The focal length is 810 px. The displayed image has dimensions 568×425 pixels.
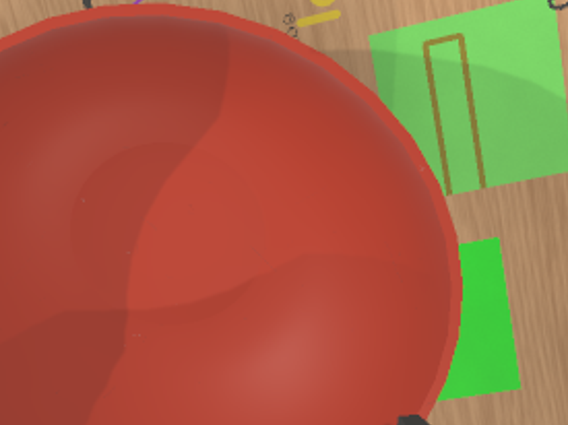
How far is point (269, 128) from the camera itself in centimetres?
26.0

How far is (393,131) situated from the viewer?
0.699ft

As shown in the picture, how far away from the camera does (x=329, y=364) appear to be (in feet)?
0.909

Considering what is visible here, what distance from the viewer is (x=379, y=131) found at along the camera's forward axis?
22.7 cm

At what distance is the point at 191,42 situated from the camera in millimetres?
230

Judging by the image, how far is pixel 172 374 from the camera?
29.1 centimetres

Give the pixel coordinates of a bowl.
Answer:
(162, 275)

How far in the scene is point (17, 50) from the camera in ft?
0.692
